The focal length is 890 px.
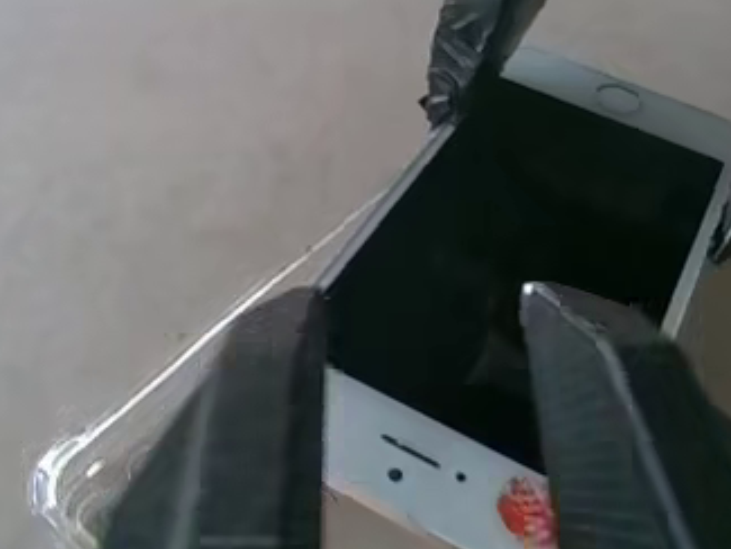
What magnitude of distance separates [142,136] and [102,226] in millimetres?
31

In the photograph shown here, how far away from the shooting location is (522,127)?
18.5cm

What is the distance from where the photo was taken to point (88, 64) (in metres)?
0.237

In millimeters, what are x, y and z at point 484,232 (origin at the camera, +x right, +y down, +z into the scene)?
(22, -8, 167)

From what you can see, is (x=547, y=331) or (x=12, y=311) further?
(x=12, y=311)

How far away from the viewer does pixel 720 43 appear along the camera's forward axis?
0.804 feet

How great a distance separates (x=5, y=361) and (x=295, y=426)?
11.8 centimetres

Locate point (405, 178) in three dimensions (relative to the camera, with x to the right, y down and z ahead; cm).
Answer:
(0.8, -1.9, 17.5)

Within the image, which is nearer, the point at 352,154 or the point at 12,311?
the point at 12,311

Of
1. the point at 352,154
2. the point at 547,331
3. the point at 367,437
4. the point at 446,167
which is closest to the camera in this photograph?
the point at 547,331

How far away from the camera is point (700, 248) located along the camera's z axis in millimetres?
169

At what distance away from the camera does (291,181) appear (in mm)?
206

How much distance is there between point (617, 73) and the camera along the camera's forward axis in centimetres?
23.6

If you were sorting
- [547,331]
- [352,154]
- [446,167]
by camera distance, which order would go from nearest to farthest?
[547,331]
[446,167]
[352,154]

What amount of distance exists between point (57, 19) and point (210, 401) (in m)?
0.211

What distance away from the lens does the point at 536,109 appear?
18.8 centimetres

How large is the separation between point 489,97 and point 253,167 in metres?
0.058

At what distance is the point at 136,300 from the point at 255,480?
0.122 meters

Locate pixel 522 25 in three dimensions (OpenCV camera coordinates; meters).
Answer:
(0.033, -0.052, 0.186)

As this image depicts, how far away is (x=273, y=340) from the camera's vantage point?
86 millimetres

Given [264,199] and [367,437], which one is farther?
[264,199]

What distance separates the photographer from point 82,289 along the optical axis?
0.601 feet
